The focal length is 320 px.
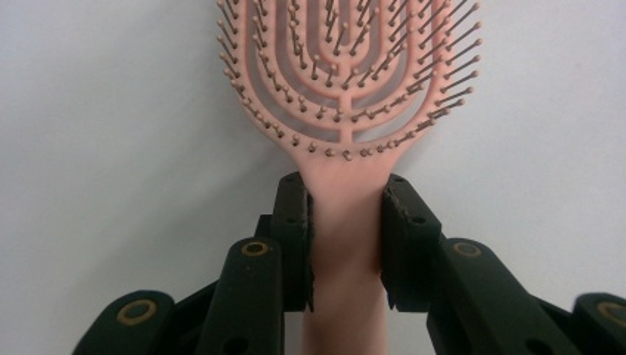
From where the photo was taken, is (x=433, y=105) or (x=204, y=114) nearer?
(x=433, y=105)

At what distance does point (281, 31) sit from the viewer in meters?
0.082

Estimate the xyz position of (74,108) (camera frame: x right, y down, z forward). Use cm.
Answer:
(-9.1, -2.6, 12.2)

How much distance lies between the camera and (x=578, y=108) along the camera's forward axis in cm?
13.1

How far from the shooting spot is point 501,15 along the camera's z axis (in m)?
0.129

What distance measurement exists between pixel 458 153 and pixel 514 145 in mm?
24

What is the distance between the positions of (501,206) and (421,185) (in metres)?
0.035

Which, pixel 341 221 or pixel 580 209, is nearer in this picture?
pixel 341 221

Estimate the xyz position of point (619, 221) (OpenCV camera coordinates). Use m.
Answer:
(0.129, 0.018, 0.133)

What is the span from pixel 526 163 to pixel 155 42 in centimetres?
15.6

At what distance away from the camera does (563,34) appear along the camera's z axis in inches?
5.13

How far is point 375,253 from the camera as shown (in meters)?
0.090

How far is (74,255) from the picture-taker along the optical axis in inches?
4.78

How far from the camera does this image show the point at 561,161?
0.131 meters

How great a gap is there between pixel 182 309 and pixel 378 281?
52 mm

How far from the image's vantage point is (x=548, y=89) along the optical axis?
13.1cm

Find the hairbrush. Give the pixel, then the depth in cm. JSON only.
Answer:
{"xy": [347, 82], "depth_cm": 8.1}
